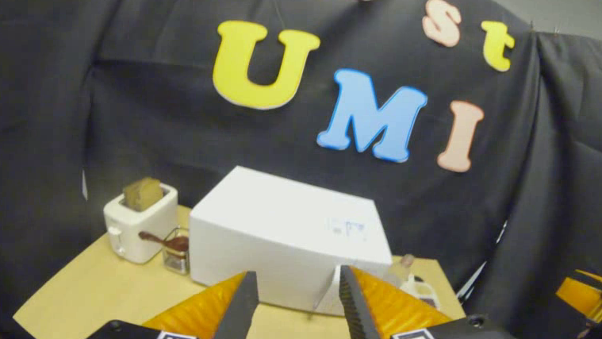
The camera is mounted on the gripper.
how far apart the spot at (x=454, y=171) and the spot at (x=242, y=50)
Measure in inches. Looks like 39.0 inches.
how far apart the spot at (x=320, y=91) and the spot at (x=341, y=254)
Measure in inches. Looks like 24.1 inches.
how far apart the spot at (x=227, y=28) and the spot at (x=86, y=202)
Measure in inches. Looks like 38.5 inches.
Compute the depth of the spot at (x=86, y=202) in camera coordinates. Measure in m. I'd estimate 0.788 metres.
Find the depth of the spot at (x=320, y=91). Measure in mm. 834 millimetres, roughly.
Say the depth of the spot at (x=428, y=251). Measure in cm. Roughly 103.1 centimetres.
